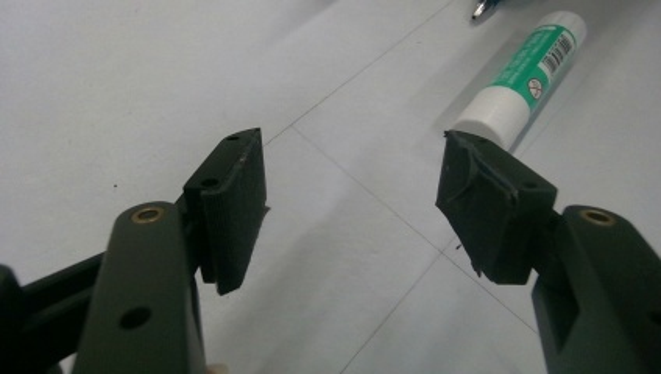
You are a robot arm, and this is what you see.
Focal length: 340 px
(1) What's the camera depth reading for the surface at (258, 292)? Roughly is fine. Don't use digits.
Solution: thirteen centimetres
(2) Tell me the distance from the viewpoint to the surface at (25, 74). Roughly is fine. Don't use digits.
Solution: eighteen centimetres
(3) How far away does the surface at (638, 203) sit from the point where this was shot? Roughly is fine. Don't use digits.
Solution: fifteen centimetres
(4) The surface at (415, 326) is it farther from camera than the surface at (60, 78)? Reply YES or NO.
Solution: NO
